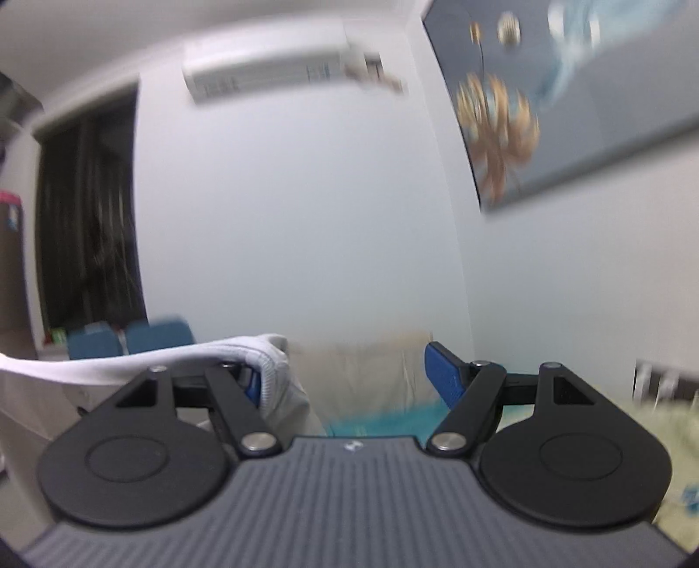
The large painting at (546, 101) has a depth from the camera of 30.0in.
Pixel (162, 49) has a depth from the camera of 58.6in.
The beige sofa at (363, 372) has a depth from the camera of 53.3in.
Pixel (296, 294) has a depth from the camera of 60.5in.
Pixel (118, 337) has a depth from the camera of 55.3in.
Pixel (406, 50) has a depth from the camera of 63.9in.
